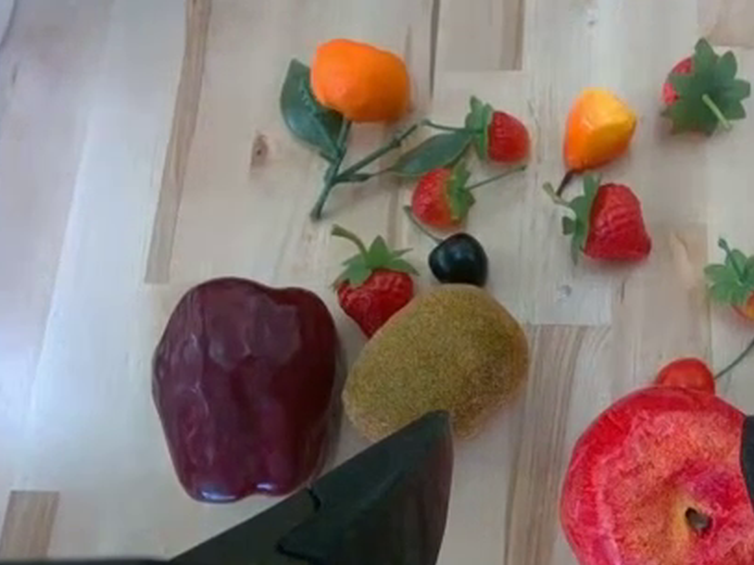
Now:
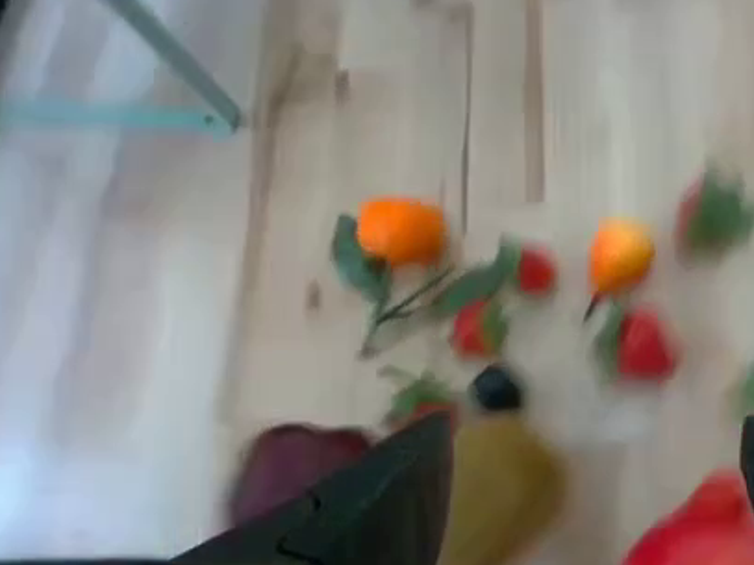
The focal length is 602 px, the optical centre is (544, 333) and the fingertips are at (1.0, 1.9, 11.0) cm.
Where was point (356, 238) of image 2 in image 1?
[309, 89]
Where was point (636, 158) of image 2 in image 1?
[623, 24]
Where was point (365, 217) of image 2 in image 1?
[319, 61]
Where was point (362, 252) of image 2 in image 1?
[315, 106]
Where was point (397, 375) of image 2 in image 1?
[350, 239]
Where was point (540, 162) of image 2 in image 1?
[518, 19]
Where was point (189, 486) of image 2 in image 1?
[119, 344]
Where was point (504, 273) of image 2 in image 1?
[472, 140]
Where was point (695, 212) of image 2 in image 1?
[683, 87]
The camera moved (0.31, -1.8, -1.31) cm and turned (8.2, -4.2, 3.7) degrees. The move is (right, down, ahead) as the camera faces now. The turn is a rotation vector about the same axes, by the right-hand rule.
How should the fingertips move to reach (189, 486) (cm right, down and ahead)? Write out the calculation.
Match in image 1: (119, 344)
Lens distortion: small
Corrected for the turn = (119, 344) rotated by (-8.2, 4.2, -3.7) degrees = (180, 454)
Parallax in y = 454 − 486 = -32 px
Pixels from centre = 454 − 333 = 121 px
Depth = (focal length × move down − pixels from centre × move ahead) / parallax = (602 × (-1.8) − 121 × (-1.31)) / (-32) = (-1083.6 − (-158.51)) / (-32) = -925.09 / (-32) = 28.9 cm
Right of the camera ≈ -17.3 cm
Down from the camera ≈ 7.4 cm
Offset = (right, down, depth) − fingertips = (-17.3, 7.4, 28.9) − (1.0, 1.9, 11.0) = (-18.3, 5.5, 17.9) cm
Between the fingers? no
